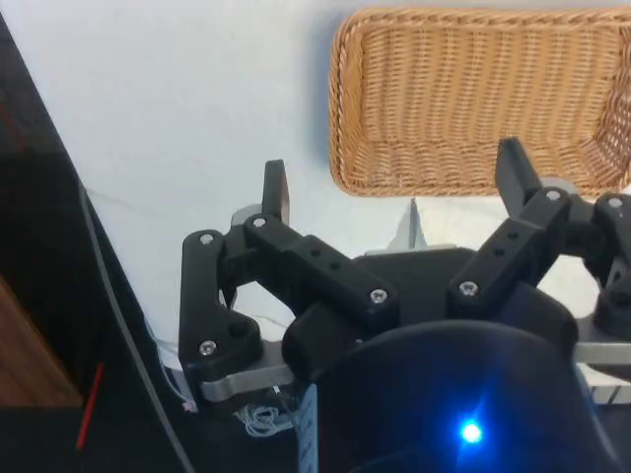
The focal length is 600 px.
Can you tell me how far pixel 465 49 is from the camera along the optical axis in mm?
547

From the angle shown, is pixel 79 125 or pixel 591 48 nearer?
pixel 591 48

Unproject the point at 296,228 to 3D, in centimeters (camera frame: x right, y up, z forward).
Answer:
(-2.6, 2.3, 73.2)

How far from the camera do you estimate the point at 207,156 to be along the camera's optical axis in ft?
2.146

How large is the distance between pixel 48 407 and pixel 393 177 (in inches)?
36.07

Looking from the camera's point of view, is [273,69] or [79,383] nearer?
[273,69]

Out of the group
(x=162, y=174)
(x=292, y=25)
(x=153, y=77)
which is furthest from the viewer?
(x=162, y=174)

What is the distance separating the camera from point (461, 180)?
61.4 centimetres

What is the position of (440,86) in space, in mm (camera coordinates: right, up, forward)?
(117, 154, 574)

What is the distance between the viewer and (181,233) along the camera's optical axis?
0.747m

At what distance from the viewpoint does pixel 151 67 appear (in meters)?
0.577

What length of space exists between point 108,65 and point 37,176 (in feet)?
2.512

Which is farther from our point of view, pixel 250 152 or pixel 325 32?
pixel 250 152

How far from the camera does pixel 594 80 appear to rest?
570 mm

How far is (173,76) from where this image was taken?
584 millimetres

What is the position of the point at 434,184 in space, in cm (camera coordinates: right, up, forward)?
(11.9, 6.4, 61.1)

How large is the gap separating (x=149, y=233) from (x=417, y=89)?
0.374 metres

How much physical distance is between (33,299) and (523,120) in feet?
3.057

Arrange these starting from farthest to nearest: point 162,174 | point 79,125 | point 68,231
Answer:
point 68,231
point 162,174
point 79,125

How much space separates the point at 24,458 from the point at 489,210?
100.4 cm

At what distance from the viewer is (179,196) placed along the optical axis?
69.9 centimetres

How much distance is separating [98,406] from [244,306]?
0.559 m

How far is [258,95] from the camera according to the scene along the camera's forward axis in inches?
23.48
